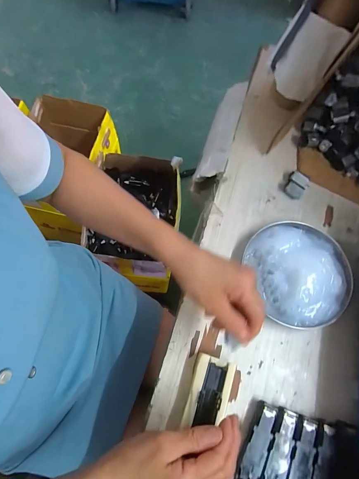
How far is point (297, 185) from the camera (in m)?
0.404
